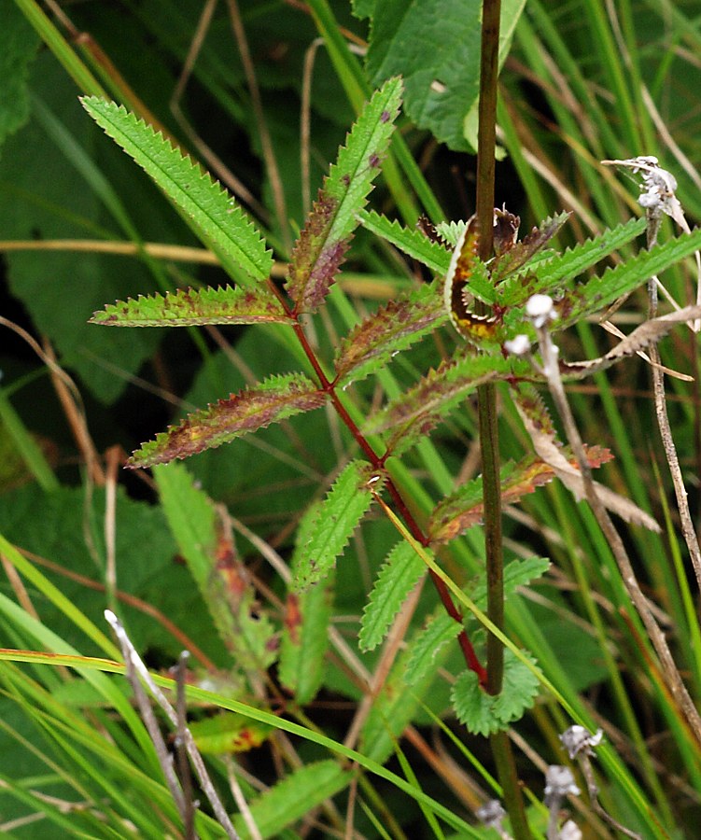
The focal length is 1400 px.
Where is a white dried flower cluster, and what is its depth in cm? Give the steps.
Location: (654, 187)
Edge pixels: (633, 158), (684, 227)
Apparent size = sqrt((684 - 633)^2 + (227 - 158)^2) = 86 px
True size: about 1.5 cm
Distance from the camera = focal length * true size / apparent size = 1400 * 1.5 / 86 = 24.4 cm
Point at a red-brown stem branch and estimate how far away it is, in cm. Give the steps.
Location: (389, 485)
Edge pixels: (269, 281), (484, 684)
Apparent size = sqrt((484 - 269)^2 + (684 - 281)^2) = 457 px
True size: about 8.0 cm
Distance from the camera = focal length * true size / apparent size = 1400 * 8.0 / 457 = 24.5 cm
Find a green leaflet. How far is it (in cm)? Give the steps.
Location: (342, 202)
Edge pixels: (295, 310), (394, 78)
Apparent size = sqrt((394 - 295)^2 + (310 - 78)^2) = 252 px
True size: about 4.2 cm
Distance from the camera = focal length * true size / apparent size = 1400 * 4.2 / 252 = 23.3 cm
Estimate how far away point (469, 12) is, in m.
0.300
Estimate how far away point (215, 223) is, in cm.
23.4
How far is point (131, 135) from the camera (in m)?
0.230
